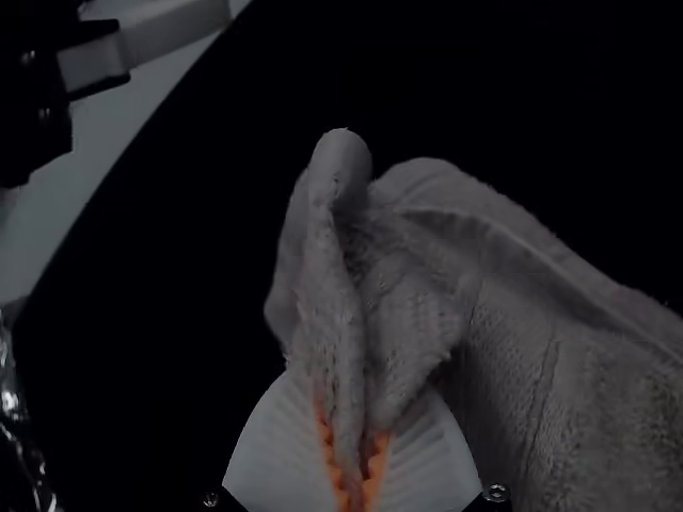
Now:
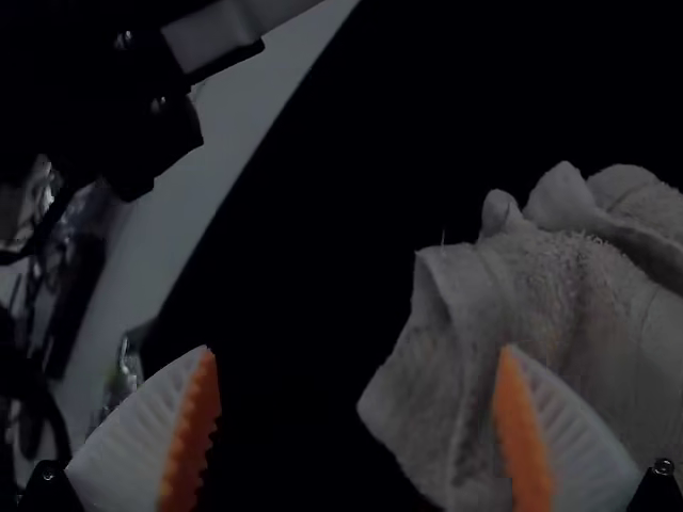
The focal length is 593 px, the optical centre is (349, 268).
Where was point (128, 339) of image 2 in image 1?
[2, 315]
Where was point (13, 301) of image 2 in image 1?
out of view
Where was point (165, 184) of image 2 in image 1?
[43, 180]
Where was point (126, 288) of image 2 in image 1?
[2, 277]
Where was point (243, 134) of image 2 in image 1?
[115, 136]
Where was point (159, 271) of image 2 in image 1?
[31, 260]
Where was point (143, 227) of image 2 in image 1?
[20, 220]
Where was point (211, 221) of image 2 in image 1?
[80, 214]
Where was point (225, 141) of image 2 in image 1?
[99, 142]
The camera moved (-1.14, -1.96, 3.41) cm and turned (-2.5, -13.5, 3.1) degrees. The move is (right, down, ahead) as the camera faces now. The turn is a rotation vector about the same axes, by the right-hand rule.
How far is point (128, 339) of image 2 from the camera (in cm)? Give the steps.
In image 1: (2, 315)
Lens distortion: too large to triangulate
Depth by eye ≈ 37.0 cm
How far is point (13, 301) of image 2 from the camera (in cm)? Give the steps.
In image 1: out of view, so can't triangulate
Depth by eye ≈ 77.0 cm
